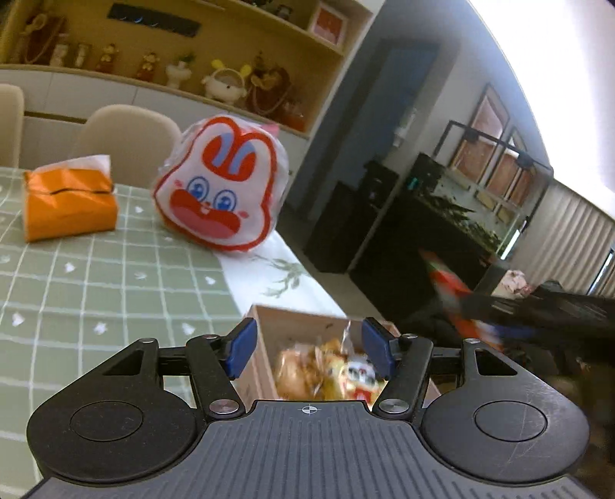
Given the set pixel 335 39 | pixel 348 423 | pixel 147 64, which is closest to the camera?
pixel 348 423

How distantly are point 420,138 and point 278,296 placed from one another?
2084 mm

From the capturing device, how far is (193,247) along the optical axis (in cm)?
42.6

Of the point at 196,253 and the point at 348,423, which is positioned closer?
the point at 348,423

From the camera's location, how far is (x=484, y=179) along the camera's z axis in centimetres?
255.8

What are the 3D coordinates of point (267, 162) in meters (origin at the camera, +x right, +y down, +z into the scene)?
(-0.062, -0.140, 0.420)

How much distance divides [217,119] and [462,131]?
2322 millimetres

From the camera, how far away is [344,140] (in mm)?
2887

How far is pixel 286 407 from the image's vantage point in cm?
6.1

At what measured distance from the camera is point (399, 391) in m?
0.067

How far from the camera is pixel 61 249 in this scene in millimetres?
270

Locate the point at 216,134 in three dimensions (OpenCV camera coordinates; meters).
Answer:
(-0.137, -0.179, 0.389)

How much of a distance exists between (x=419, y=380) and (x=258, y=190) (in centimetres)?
39.8

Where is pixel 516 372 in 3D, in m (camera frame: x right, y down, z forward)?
(0.062, 0.036, 0.064)

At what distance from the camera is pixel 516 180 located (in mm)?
2568

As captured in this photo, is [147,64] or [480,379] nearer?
[480,379]

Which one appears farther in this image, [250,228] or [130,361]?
[250,228]

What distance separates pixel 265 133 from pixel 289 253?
22.5cm

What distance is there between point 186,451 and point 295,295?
15.58 inches

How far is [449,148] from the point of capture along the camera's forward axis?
2.184 meters

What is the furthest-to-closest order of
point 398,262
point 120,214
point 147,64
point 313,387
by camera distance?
point 398,262 > point 147,64 > point 120,214 > point 313,387

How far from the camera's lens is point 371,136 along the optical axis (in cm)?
257.6

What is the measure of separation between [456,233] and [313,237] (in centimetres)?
119.5
